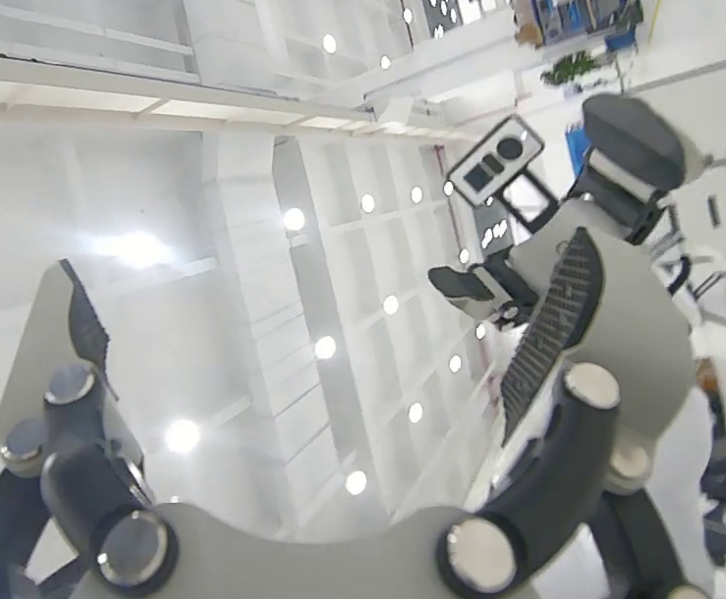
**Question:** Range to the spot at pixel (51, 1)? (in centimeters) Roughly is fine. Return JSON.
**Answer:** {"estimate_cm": 414}

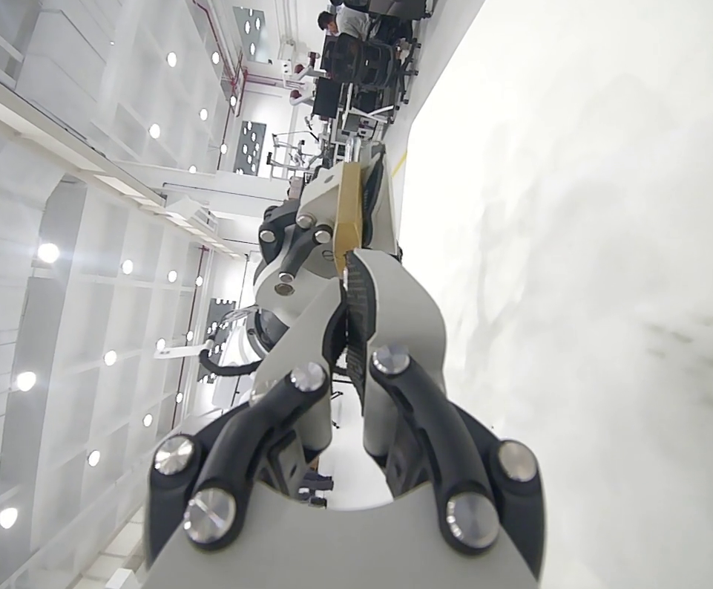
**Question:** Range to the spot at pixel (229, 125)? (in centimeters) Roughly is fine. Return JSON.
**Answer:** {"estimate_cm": 630}

